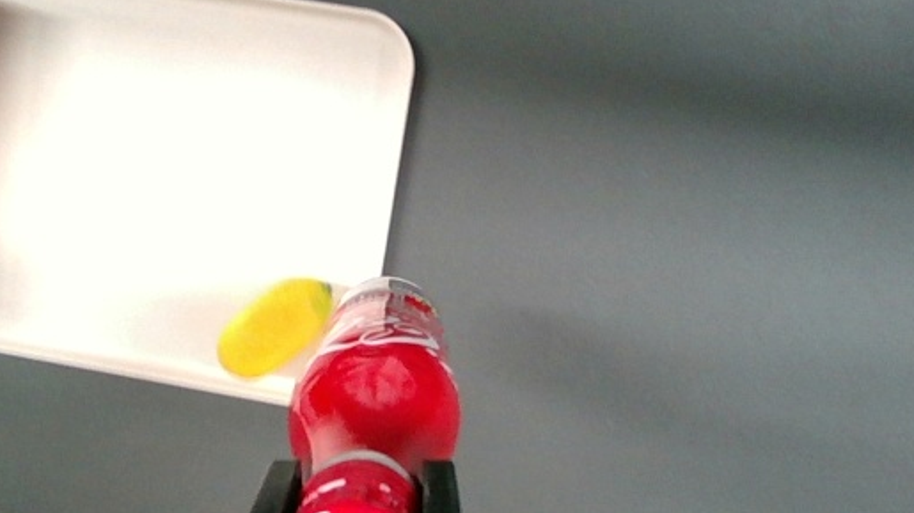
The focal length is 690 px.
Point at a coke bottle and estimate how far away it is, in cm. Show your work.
Pixel: (373, 412)
Opposite edges: (291, 450), (451, 452)
Span in the image = √((451 - 291)² + (452 - 450)²) = 160 px
Actual span ≈ 4.1 cm
Depth = focal length × actual span / span in the image = 690 × 4.1 / 160 = 17.7 cm
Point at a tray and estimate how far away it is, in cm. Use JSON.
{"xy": [176, 146], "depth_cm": 45.3}
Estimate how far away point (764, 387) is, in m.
0.456
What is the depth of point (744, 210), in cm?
44.3
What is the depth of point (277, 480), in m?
0.140
